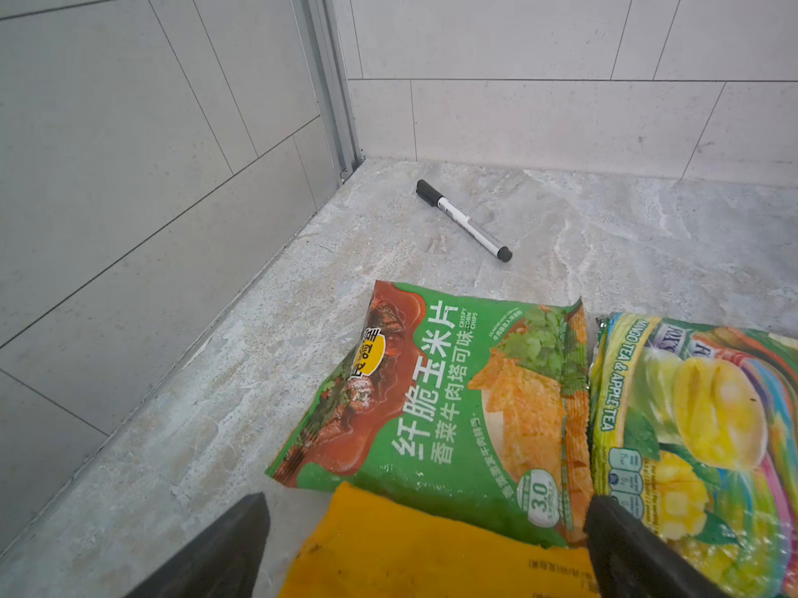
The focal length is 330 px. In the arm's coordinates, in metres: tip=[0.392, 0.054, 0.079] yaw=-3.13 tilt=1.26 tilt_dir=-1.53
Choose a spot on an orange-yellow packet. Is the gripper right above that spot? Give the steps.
Orange-yellow packet: at (429, 550)
Spot straight below the gripper: (428, 542)
Offset right in the image ≈ 0.001 m
Offset up in the image ≈ -0.003 m
Image right, in the arm's axes = (cos(yaw), sin(yaw)) = (cos(-3.13), sin(-3.13)) = (-1.000, -0.012)
Image up, in the arm's axes = (-sin(yaw), cos(yaw)) = (0.012, -1.000)
Move = offset right * image right + offset up * image up = 0.001 * (-1.000, -0.012) + (-0.003) * (0.012, -1.000) = (-0.001, 0.003) m
New position = tip + move = (0.392, 0.054) + (-0.001, 0.003) = (0.391, 0.057) m
Length of the move = sqrt((-0.001)^2 + 0.003^2) = 0.003 m
Lined up (within 0.02 m)? 0.003 < 0.02, so yes
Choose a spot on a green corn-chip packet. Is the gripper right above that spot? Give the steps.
Green corn-chip packet: at (429, 405)
Spot straight below the gripper: (428, 542)
Offset right in the image ≈ 0.001 m
Offset up in the image ≈ 0.059 m
Image right, in the arm's axes = (cos(yaw), sin(yaw)) = (cos(-3.13), sin(-3.13)) = (-1.000, -0.012)
Image up, in the arm's axes = (-sin(yaw), cos(yaw)) = (0.012, -1.000)
Move = offset right * image right + offset up * image up = 0.001 * (-1.000, -0.012) + 0.059 * (0.012, -1.000) = (0.000, -0.059) m
New position = tip + move = (0.392, 0.054) + (0.000, -0.059) = (0.392, -0.005) m
Length of the move = sqrt(0.000^2 + (-0.059)^2) = 0.059 m
Lined up (within 0.02 m)? 0.059 >= 0.02, so no
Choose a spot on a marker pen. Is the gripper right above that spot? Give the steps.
Marker pen: at (463, 220)
Spot straight below the gripper: (428, 542)
Offset right in the image ≈ 0.034 m
Offset up in the image ≈ 0.242 m
Image right, in the arm's axes = (cos(yaw), sin(yaw)) = (cos(-3.13), sin(-3.13)) = (-1.000, -0.012)
Image up, in the arm's axes = (-sin(yaw), cos(yaw)) = (0.012, -1.000)
Move = offset right * image right + offset up * image up = 0.034 * (-1.000, -0.012) + 0.242 * (0.012, -1.000) = (-0.031, -0.242) m
New position = tip + move = (0.392, 0.054) + (-0.031, -0.242) = (0.361, -0.188) m
Length of the move = sqrt((-0.031)^2 + (-0.242)^2) = 0.244 m
Lined up (within 0.02 m)? 0.244 >= 0.02, so no
